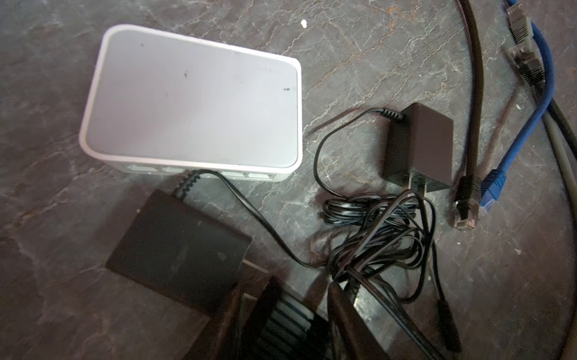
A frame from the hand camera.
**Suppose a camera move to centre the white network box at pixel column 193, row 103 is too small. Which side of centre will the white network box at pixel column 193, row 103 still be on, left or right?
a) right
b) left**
b

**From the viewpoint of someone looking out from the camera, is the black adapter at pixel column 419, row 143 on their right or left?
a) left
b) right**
b

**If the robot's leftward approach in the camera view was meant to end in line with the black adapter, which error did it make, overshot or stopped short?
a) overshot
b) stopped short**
a

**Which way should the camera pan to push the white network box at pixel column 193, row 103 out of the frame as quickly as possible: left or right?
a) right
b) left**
a

